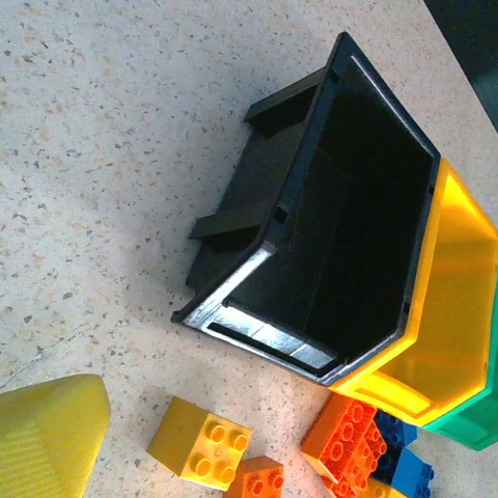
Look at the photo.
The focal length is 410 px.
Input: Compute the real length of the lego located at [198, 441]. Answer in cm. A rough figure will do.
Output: Approximately 5 cm.
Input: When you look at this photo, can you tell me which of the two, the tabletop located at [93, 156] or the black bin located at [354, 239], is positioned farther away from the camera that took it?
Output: The black bin.
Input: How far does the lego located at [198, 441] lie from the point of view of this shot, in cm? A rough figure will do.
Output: Approximately 20 cm.
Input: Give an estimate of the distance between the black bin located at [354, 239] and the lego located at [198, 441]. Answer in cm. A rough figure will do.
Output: Approximately 18 cm.
